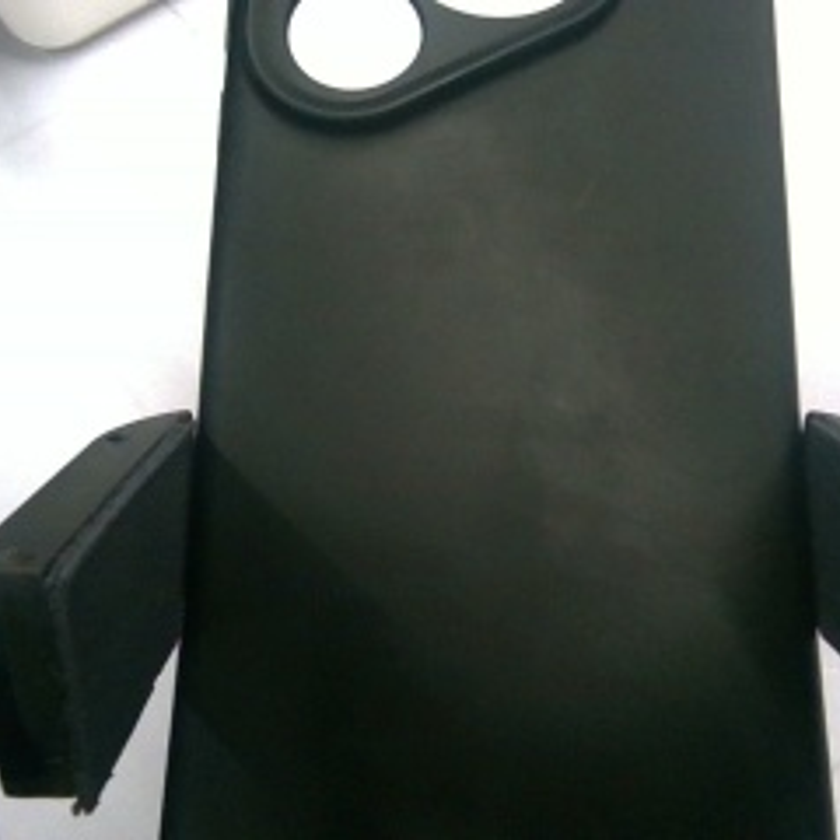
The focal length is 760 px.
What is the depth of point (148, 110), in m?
0.269
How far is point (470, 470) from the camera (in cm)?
8.3
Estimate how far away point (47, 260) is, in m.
0.243
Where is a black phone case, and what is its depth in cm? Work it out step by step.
Position in the image: (498, 649)
Opposite edges: (201, 419), (796, 419)
Apparent size = 796 − 201 = 595 px
Real size ≈ 6.6 cm
Distance = focal length × real size ÷ apparent size = 760 × 6.6 ÷ 595 = 8.4 cm
